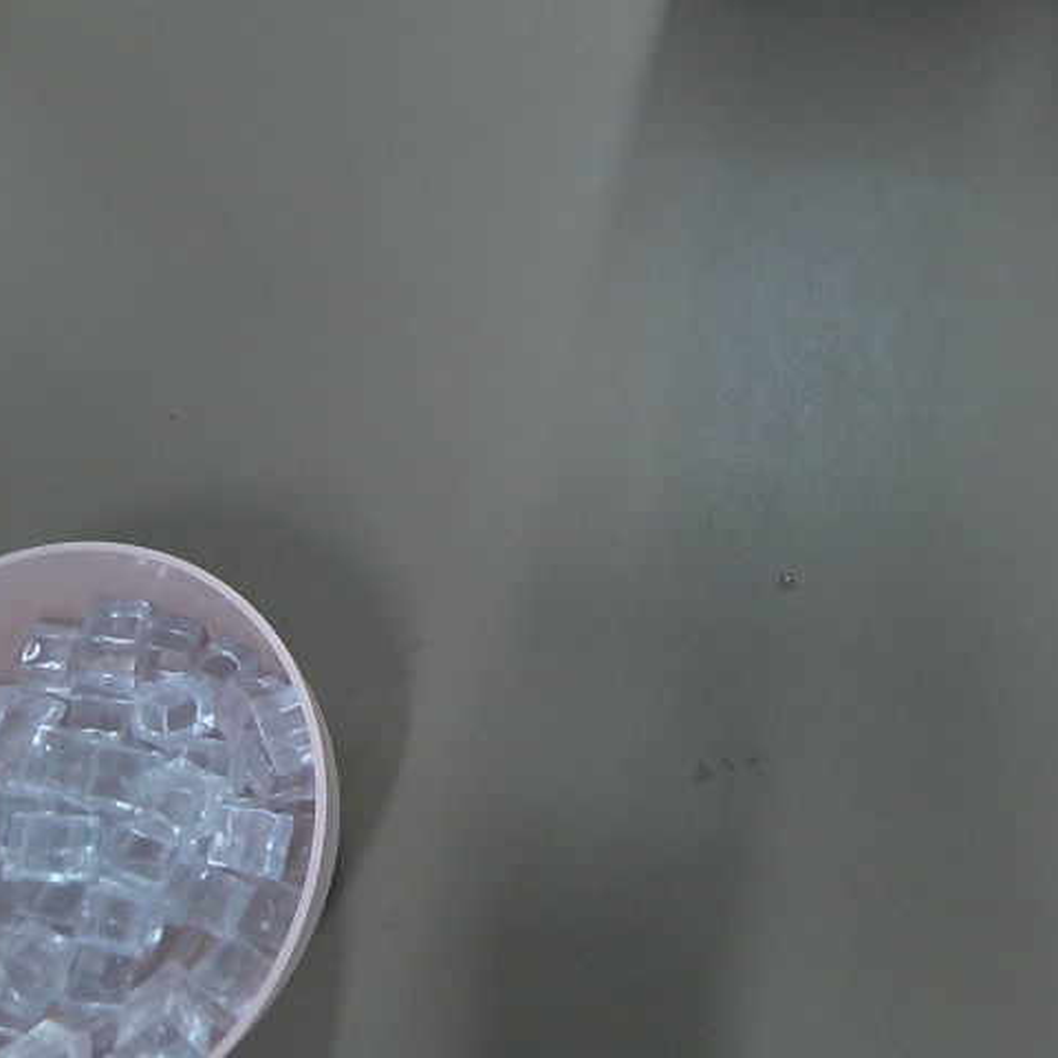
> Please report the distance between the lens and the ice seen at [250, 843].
37.0 cm
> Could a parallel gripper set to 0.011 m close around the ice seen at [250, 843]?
no
